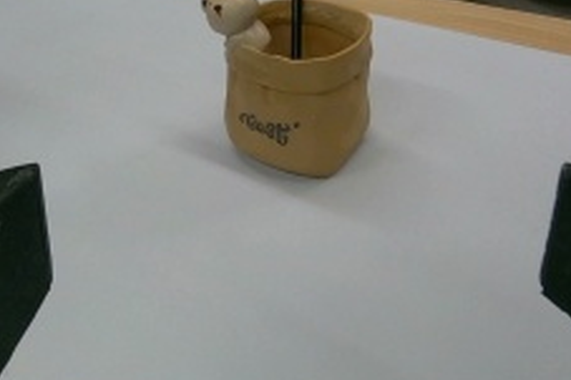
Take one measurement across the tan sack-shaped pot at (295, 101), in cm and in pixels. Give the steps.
Actual size ≈ 7.4 cm
Edge pixels: (228, 84), (367, 90)
Apparent size = √((367 - 228)² + (90 - 84)²) = 139 px
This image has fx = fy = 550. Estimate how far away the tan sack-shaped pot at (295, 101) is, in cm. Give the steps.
Distance = focal length × actual size / apparent size = 550 × 7.4 / 139 = 29.3 cm
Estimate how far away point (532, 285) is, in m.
0.24
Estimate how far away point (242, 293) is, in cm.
25.3
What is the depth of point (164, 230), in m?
0.29
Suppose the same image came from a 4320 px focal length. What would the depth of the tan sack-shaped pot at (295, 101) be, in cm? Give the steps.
Distance = focal length × actual size / apparent size = 4320 × 7.4 / 139 = 230.0 cm
